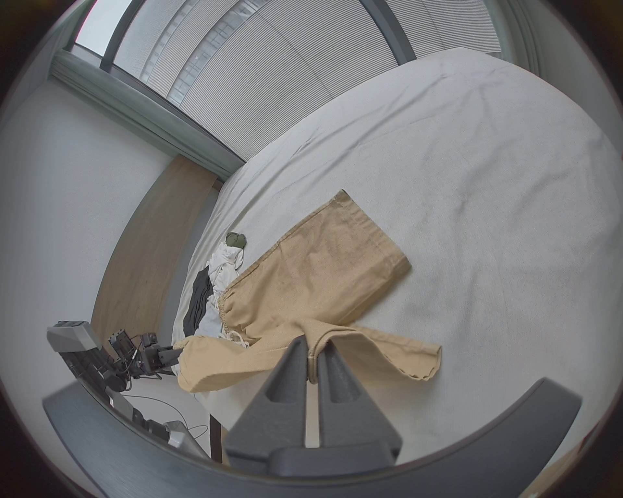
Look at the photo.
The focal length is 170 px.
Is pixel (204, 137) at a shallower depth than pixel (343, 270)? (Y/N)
N

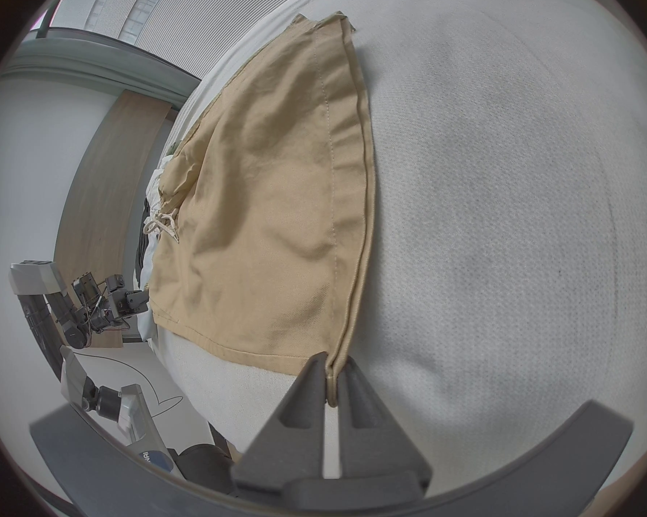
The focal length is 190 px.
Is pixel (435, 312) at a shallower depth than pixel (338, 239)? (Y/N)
Y

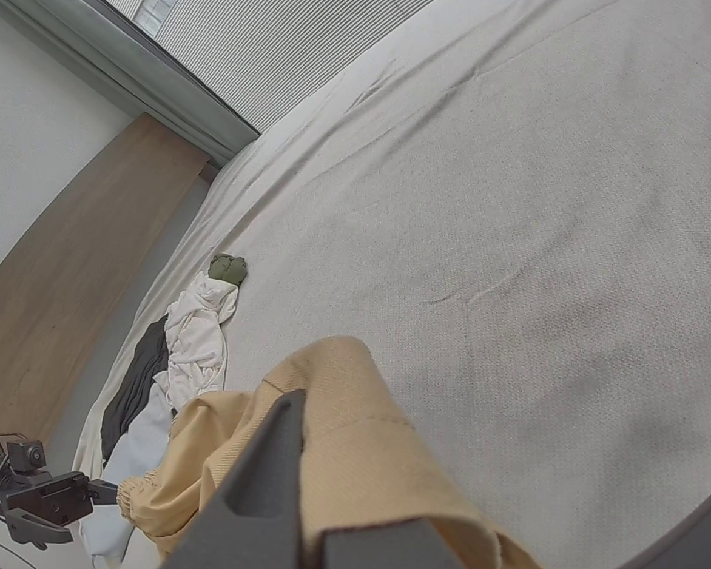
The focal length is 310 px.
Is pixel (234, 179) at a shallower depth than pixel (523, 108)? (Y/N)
N

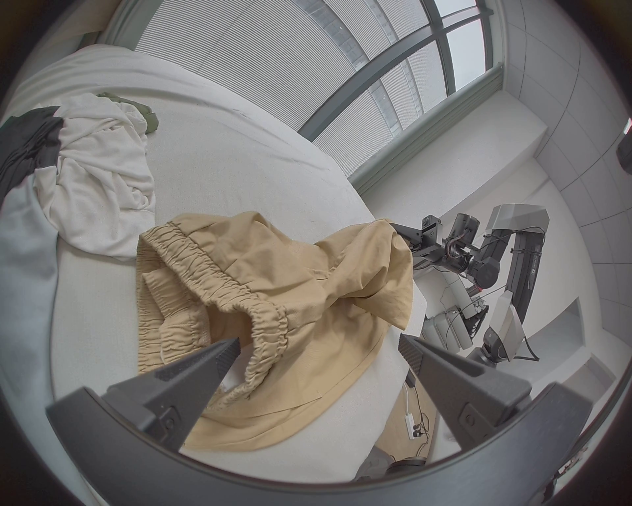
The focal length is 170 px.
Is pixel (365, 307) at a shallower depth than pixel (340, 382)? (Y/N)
N

